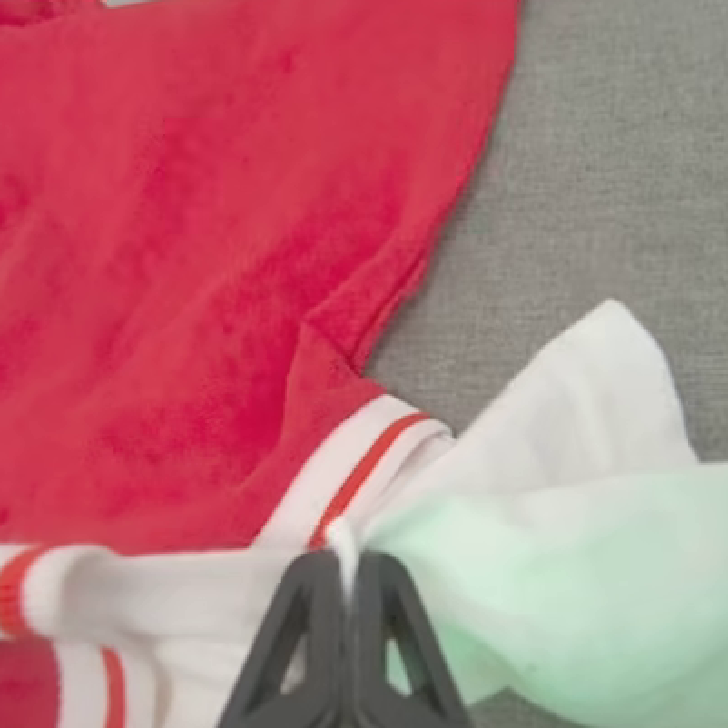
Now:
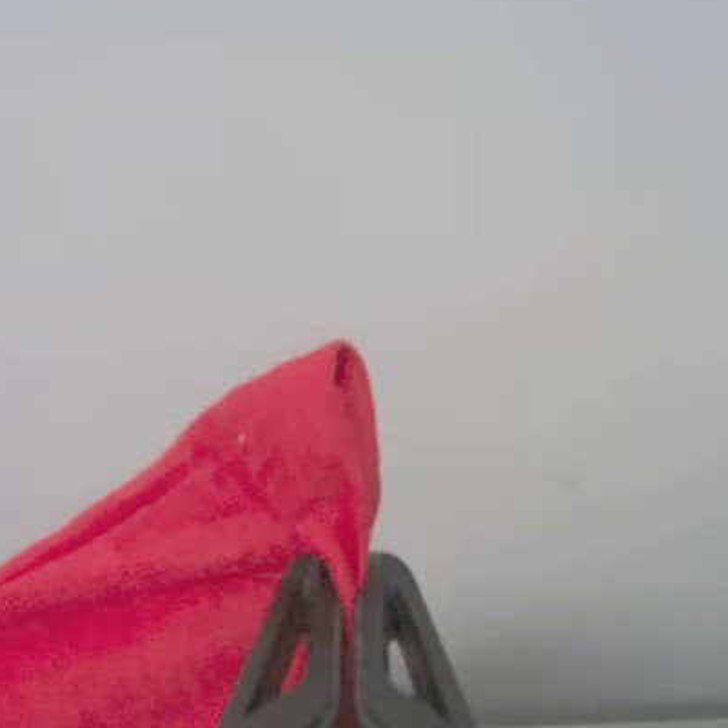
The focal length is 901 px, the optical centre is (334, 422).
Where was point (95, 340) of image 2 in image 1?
out of view
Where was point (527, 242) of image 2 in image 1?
out of view
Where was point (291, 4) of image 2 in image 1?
out of view
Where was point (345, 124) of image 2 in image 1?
out of view
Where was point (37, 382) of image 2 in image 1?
out of view
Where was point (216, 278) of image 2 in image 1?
out of view
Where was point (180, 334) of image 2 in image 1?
out of view
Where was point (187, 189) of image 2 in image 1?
out of view
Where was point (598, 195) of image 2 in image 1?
out of view
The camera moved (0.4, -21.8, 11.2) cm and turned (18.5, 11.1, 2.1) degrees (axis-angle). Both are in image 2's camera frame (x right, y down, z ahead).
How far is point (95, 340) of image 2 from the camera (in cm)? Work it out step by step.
Same point in image 1: out of view, so can't triangulate
Depth by eye ≈ 37.2 cm
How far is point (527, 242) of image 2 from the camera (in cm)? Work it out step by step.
Same point in image 1: out of view, so can't triangulate
Depth by eye ≈ 33.1 cm
